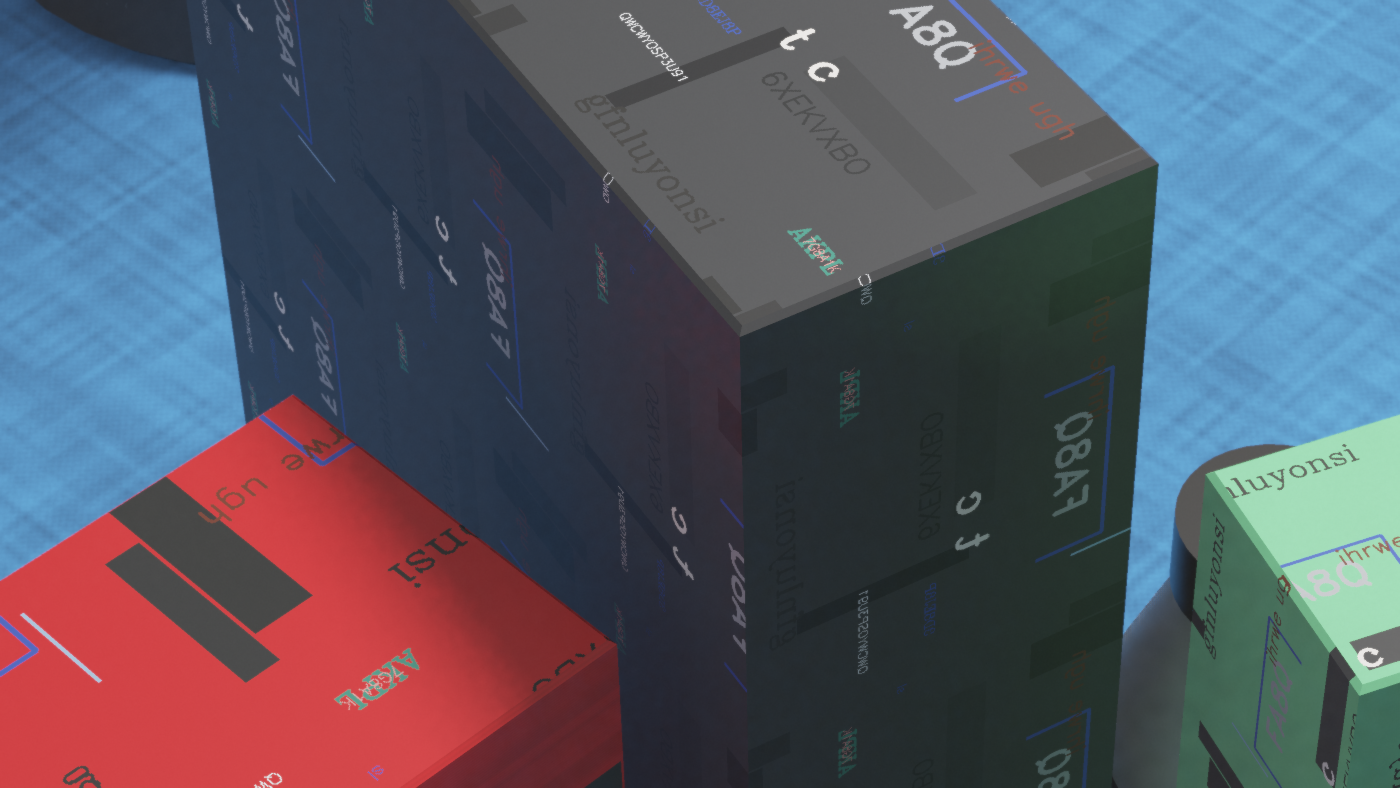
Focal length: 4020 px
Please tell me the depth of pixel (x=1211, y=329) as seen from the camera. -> Roughly 30.7 inches.
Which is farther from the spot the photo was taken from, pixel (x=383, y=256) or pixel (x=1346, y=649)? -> Pixel (x=383, y=256).
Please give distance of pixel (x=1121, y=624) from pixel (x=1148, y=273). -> Roughly 2.5 inches.
